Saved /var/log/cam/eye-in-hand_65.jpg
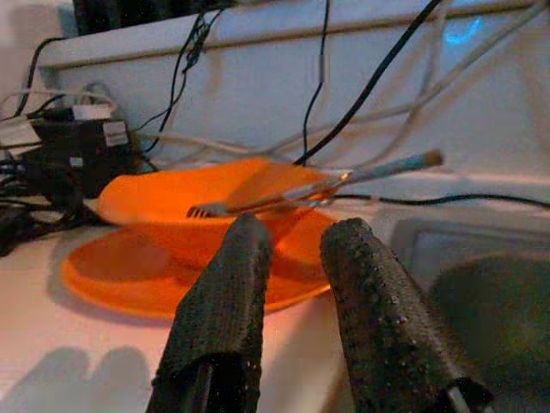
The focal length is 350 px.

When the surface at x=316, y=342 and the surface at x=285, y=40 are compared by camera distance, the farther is the surface at x=285, y=40.
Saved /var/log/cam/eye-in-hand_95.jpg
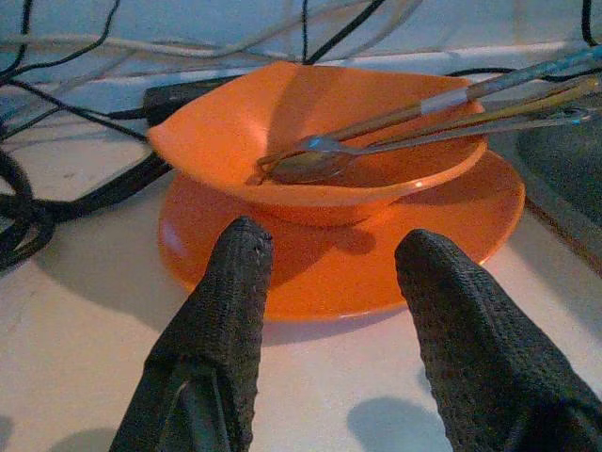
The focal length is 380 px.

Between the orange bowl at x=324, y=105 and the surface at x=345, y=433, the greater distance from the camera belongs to the orange bowl at x=324, y=105.
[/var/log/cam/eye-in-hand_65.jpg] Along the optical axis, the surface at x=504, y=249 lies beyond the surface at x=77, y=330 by 8.1 centimeters.
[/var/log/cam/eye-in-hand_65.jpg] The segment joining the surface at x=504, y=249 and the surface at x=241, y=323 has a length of 30.4 centimeters.
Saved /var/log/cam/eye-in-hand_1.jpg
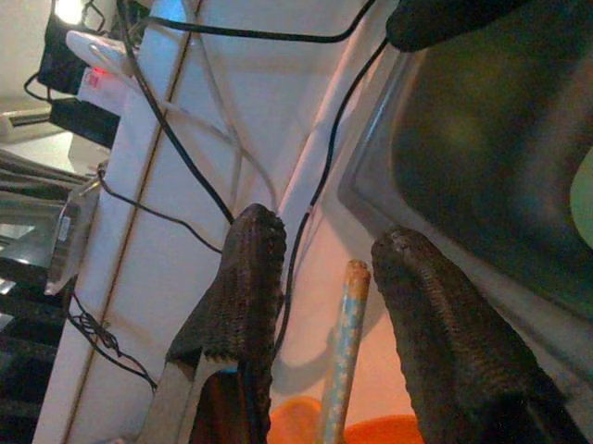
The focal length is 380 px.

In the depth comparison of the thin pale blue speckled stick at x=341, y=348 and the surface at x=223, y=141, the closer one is the thin pale blue speckled stick at x=341, y=348.
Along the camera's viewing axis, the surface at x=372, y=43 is 40.4 centimeters out.
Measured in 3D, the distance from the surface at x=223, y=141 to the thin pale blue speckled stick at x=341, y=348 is 34.4 centimeters.
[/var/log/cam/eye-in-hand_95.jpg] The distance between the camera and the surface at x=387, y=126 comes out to 24.9 centimeters.
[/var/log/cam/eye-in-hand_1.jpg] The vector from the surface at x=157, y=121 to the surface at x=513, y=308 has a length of 36.1 centimeters.
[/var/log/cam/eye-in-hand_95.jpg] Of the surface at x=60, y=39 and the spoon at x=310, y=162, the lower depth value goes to the spoon at x=310, y=162.
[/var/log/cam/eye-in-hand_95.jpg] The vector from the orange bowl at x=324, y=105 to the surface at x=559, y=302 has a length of 19.8 centimeters.
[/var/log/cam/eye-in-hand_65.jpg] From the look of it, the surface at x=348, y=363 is 7.5 centimeters from the camera.
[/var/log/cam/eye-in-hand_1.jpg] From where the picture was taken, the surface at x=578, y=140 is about 33.8 centimeters away.
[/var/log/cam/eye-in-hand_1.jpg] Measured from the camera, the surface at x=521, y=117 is 35.5 centimeters away.
